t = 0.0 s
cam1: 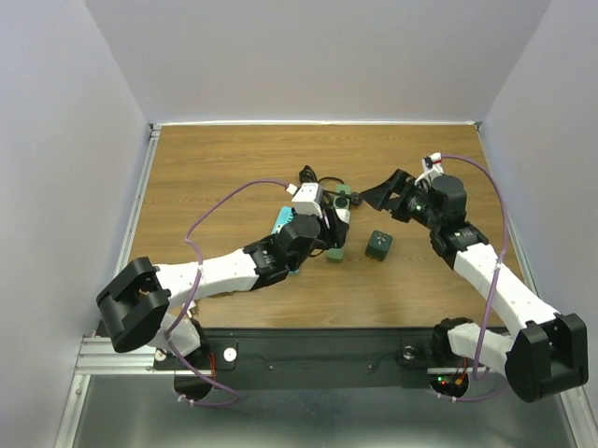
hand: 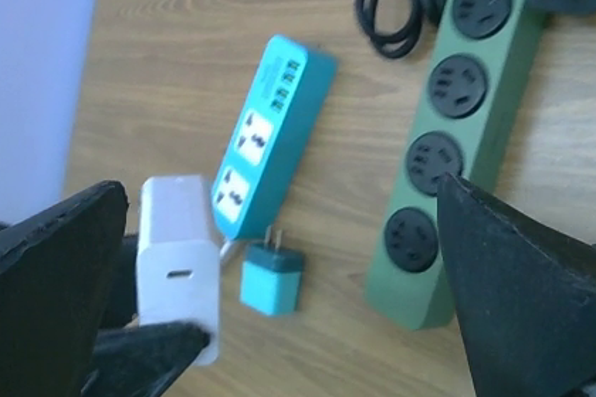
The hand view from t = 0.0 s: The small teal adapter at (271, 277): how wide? 4.2 cm
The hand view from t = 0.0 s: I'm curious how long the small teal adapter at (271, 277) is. 6.1 cm
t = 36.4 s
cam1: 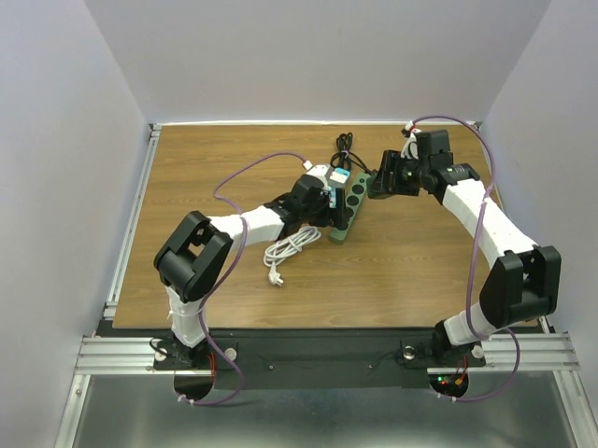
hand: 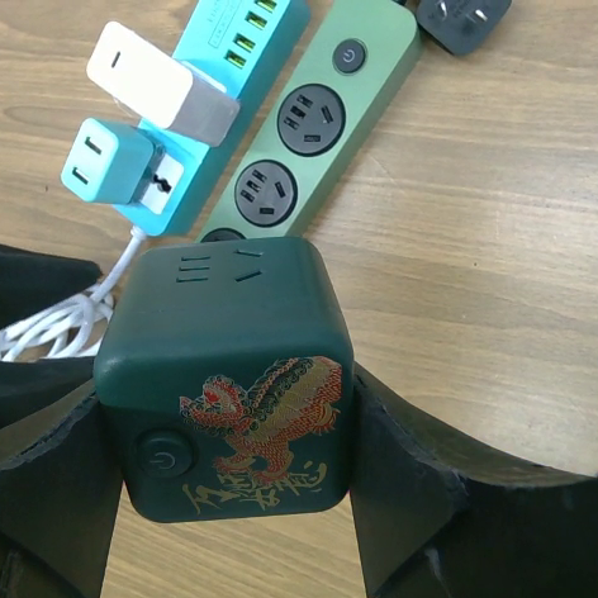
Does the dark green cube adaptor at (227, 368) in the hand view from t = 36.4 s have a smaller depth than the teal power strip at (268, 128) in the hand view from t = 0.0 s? yes
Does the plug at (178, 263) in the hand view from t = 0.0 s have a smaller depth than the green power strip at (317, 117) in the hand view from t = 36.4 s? yes
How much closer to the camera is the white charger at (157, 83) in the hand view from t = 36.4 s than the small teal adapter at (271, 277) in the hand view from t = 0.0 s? 16.5 cm
